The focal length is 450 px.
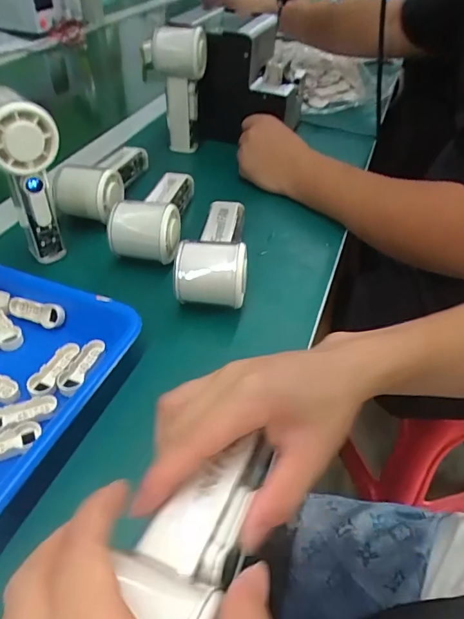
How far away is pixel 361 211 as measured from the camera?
471 mm

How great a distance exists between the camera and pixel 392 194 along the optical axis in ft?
1.49

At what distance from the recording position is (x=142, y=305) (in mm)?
408

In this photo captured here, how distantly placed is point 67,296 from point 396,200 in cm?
32.9

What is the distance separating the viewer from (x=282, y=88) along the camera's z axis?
0.61 metres

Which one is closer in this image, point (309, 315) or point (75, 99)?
point (309, 315)

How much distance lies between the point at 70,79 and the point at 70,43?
0.430 ft

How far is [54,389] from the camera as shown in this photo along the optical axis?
327 mm

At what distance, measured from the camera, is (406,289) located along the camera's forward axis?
715 millimetres

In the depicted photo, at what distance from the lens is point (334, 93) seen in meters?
0.82

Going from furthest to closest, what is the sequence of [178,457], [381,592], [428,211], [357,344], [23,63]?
[23,63] → [428,211] → [381,592] → [357,344] → [178,457]

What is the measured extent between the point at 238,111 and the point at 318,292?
35.5 centimetres

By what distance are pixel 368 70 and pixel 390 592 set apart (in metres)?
0.82

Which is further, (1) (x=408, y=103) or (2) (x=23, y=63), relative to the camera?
(2) (x=23, y=63)

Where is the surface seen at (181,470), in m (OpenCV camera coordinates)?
(-0.025, 0.078, 0.218)

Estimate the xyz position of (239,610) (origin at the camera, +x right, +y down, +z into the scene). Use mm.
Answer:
(3, 113, 168)

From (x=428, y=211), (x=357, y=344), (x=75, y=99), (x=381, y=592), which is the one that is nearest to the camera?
(x=357, y=344)

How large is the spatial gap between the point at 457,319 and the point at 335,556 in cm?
26.0

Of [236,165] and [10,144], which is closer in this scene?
[10,144]

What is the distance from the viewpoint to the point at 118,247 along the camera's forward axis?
433 millimetres

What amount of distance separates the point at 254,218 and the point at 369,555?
362 mm

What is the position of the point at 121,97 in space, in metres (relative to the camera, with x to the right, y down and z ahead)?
(-0.349, -0.668, 1.415)

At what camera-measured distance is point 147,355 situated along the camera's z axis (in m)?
0.37
